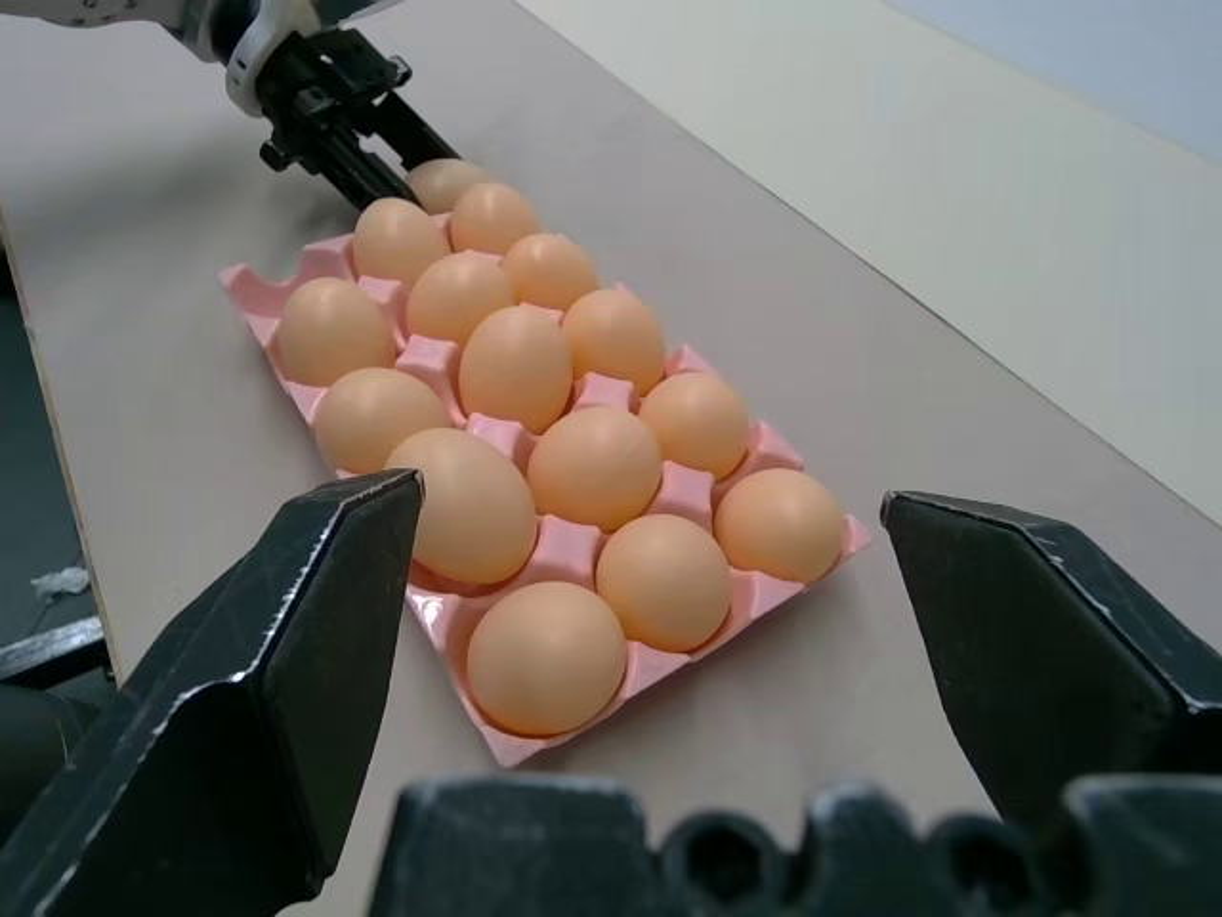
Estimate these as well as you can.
true width of the egg at pixel <548, 648> (centimeters): 4
